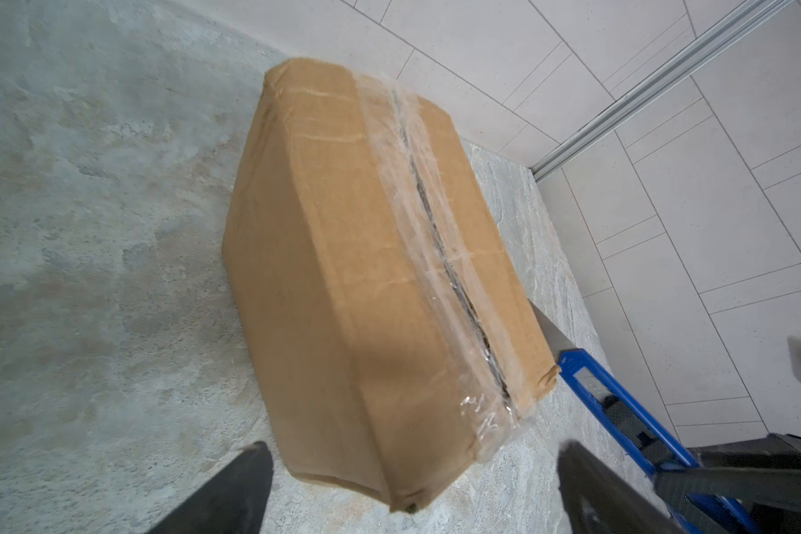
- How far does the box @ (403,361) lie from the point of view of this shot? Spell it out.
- eleven centimetres
